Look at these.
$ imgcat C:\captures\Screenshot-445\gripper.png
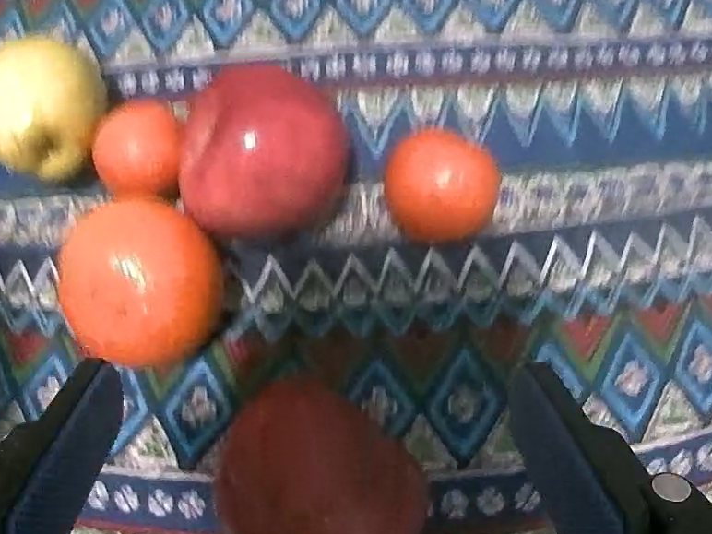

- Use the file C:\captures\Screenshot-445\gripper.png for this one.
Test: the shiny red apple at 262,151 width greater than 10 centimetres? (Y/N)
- N
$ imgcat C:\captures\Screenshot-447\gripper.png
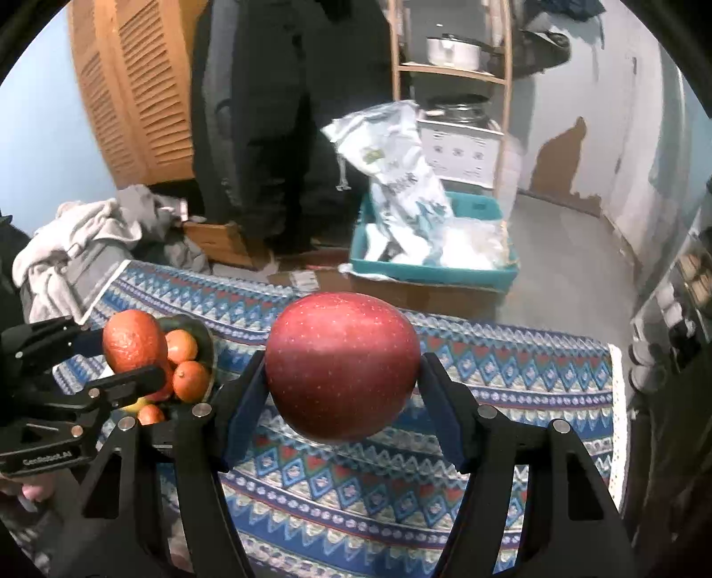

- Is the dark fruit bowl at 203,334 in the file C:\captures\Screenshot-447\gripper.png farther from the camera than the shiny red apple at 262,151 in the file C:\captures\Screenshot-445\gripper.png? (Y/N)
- Y
